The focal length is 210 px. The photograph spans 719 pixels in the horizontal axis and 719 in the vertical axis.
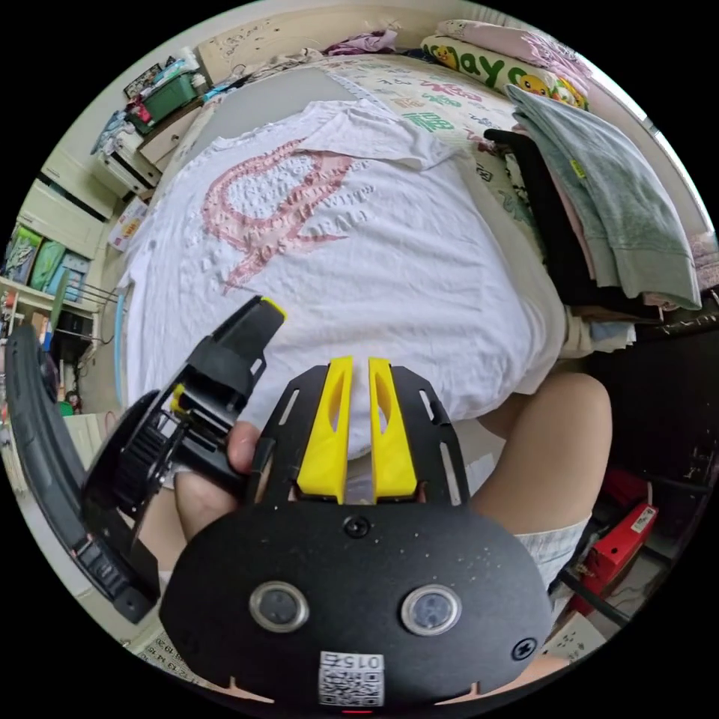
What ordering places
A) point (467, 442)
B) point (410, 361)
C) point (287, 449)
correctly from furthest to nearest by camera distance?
point (467, 442), point (410, 361), point (287, 449)

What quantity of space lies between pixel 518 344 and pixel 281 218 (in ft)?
1.044

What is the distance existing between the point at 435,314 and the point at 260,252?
0.677ft

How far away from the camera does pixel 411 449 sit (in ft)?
0.226

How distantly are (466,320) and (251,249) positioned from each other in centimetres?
25.5

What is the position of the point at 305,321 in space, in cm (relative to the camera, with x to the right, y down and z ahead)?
(-5.4, -4.2, 19.8)

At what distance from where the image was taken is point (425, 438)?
7.2 cm

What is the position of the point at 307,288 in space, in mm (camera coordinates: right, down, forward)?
(-53, -77, 201)

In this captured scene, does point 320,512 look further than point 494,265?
No

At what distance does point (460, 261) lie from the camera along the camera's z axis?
0.658ft

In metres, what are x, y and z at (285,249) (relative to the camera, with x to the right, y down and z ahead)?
(-0.083, -0.128, 0.205)

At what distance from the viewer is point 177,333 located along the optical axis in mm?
204

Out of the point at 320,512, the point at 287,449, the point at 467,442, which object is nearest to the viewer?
the point at 320,512

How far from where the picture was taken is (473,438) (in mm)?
719

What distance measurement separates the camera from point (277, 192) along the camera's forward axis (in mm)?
215

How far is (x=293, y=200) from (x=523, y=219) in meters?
0.333

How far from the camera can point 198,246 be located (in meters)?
0.214

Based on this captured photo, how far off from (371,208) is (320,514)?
0.274 meters

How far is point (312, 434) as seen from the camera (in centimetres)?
7.4

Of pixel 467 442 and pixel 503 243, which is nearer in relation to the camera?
pixel 503 243

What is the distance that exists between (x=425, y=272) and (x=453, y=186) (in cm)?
16.1

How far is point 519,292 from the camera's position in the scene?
0.685ft

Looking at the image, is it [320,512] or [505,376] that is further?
[505,376]
